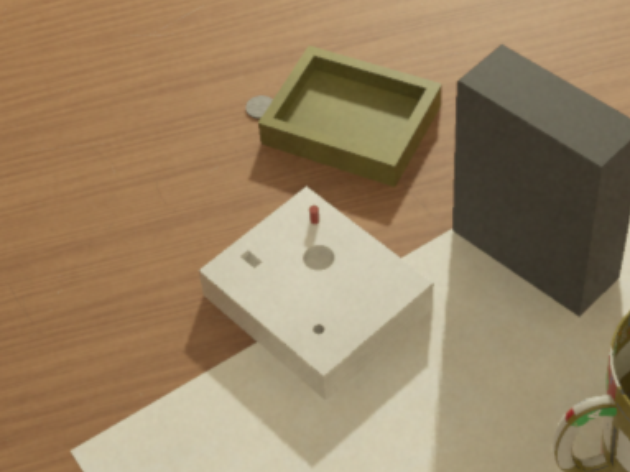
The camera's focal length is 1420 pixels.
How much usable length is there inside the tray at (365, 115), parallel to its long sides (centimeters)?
8.1
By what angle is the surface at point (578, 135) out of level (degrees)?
0
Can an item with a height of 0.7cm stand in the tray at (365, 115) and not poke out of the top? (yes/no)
yes
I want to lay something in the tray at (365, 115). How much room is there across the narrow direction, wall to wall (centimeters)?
6.1
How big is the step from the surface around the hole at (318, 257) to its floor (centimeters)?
0.8
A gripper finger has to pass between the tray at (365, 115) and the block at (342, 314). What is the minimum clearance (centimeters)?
3.9
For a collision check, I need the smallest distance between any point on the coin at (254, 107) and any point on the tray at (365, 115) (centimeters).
0.4
